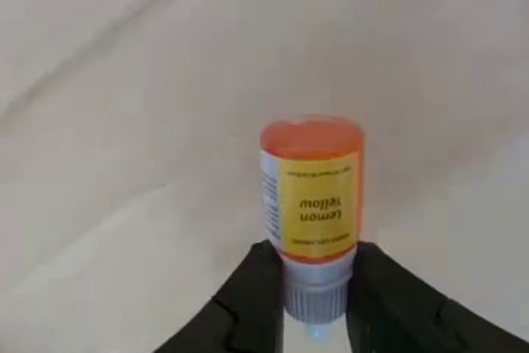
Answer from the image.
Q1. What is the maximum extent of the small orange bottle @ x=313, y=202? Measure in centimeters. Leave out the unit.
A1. 4.0

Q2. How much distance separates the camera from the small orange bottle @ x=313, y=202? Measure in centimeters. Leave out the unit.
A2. 8.3

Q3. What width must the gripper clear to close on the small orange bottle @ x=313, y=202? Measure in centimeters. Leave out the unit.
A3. 1.7

